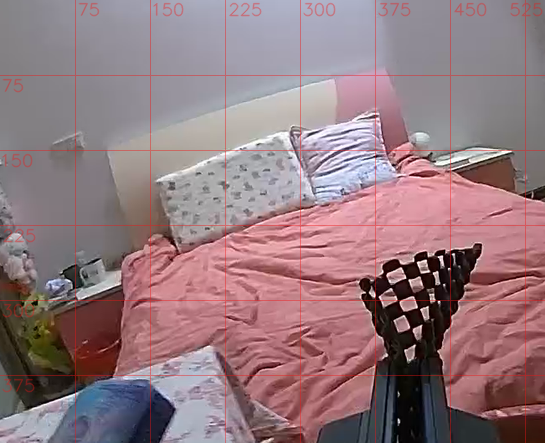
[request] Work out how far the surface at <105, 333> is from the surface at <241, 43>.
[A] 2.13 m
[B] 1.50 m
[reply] B
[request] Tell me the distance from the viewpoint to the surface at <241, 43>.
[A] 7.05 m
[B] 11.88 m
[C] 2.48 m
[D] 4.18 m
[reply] C
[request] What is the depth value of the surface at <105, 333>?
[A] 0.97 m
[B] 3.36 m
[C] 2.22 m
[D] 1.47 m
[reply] C
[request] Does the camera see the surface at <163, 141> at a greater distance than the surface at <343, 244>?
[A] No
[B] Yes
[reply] B
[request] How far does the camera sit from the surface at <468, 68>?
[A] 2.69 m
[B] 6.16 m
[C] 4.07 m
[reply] A
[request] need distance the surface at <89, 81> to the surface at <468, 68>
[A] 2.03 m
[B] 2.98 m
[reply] A
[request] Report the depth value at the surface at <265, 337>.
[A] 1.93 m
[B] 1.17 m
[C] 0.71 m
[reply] B
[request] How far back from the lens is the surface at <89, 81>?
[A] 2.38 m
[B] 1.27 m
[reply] A
